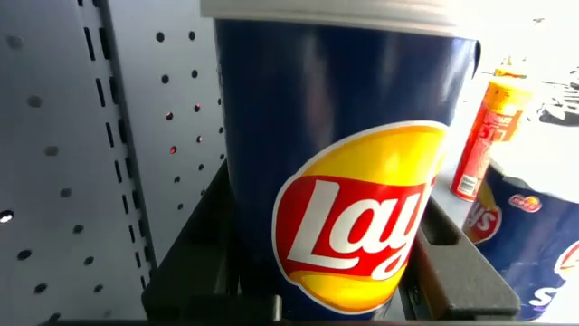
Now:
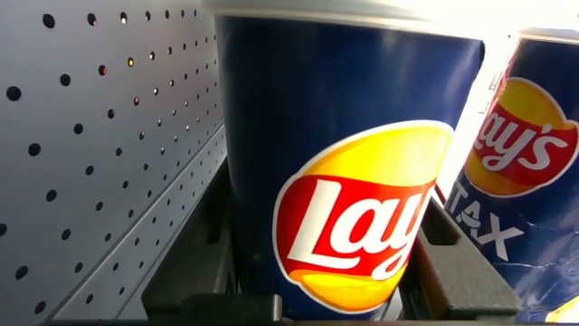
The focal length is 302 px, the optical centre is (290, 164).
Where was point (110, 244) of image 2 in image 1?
hidden
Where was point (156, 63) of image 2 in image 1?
hidden
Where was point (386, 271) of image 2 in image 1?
on the gripper
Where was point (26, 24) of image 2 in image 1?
hidden
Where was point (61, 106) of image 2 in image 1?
hidden
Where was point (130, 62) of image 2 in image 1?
hidden
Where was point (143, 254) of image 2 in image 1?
hidden
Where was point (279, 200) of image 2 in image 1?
on the gripper
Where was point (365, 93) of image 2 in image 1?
on the gripper
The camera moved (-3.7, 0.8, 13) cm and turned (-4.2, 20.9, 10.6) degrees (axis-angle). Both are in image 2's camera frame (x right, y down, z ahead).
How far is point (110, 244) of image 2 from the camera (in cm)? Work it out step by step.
Same point in image 1: hidden, so can't triangulate
Depth: about 20.6 cm
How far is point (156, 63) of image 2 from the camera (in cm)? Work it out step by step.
Same point in image 1: hidden, so can't triangulate
Depth: about 25.1 cm
